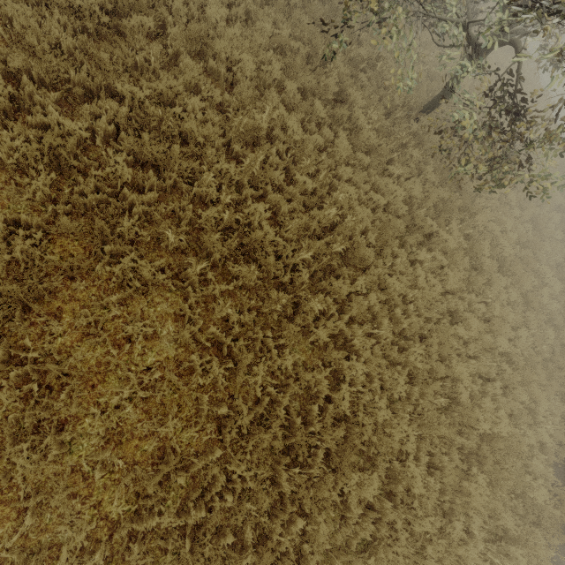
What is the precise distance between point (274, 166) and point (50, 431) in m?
6.00

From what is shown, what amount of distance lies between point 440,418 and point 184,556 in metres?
5.69

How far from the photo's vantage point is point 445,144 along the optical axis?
730 centimetres

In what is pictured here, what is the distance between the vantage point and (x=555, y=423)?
8.88m

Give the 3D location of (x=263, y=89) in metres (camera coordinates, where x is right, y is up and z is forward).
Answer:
(-0.48, 4.89, 7.17)

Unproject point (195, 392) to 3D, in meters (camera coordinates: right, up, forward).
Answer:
(-1.40, -1.76, 4.54)

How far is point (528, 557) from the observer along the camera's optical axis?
640cm

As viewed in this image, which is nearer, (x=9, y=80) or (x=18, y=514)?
(x=18, y=514)

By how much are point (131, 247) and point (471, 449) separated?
28.2 feet

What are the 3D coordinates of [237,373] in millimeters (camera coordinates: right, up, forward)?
(-774, -1587, 4906)

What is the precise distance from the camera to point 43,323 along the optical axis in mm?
3906

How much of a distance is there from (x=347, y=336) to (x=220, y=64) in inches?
267

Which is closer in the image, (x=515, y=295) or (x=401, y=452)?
(x=401, y=452)

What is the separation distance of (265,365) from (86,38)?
6854mm

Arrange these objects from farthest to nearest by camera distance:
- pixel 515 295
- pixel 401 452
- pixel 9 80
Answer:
pixel 515 295 > pixel 401 452 > pixel 9 80

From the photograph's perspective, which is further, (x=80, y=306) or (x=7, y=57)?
(x=7, y=57)

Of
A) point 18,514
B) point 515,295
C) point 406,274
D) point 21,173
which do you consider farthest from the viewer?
point 515,295

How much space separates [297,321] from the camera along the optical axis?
5.35 m

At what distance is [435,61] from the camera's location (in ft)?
41.0

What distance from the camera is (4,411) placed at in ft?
11.4

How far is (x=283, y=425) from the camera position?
5.04 metres

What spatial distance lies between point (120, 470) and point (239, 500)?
1786 millimetres

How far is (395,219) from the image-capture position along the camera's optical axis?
25.5 feet
